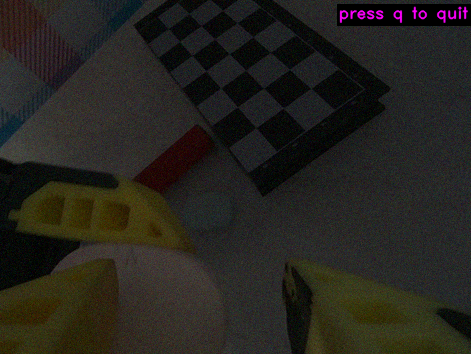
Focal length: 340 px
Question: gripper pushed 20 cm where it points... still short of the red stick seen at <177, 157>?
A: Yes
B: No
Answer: A

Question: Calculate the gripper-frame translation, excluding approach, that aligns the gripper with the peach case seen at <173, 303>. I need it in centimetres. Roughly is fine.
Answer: 1 cm left, 1 cm down.

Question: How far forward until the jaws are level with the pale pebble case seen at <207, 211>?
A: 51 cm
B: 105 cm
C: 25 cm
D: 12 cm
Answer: C

